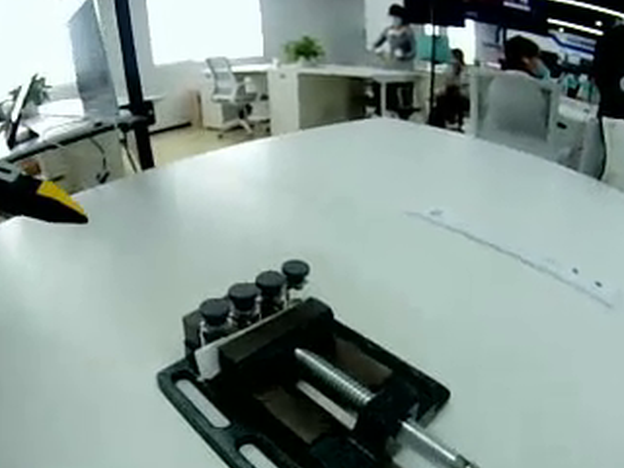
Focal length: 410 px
### Identify the one closer to the camera: pixel (x=197, y=162) or pixel (x=184, y=186).
pixel (x=184, y=186)

### What's the depth of pixel (x=398, y=416) in this frame, in cm? A rough figure will do. Spell it out.
nineteen centimetres

### Is pixel (x=531, y=293) further back in the scene than pixel (x=156, y=375)? Yes or no?
yes

### Please report the distance between the lens and pixel (x=324, y=320). I need it in cm. A rough figure will do. Spell it out.
twenty-seven centimetres

### Judging from the image, how far is pixel (x=445, y=114) from pixel (x=156, y=375), in cm? A rough figure will do. Spell it out.
four hundred twenty-eight centimetres

### Tell me how far into the scene pixel (x=445, y=114) sits, measured from the camera. I need it in cm. A rough figure will do. Spell it out.
four hundred three centimetres

### How far is pixel (x=324, y=320) from pixel (x=184, y=186), in cm? A rough figure will do. Spell it out.
forty-four centimetres

